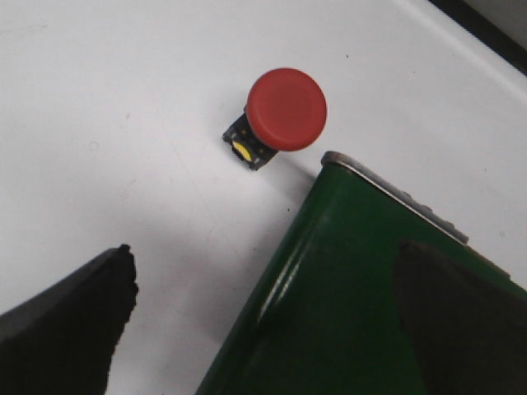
Do you know how wide the red button is?
3.8 centimeters
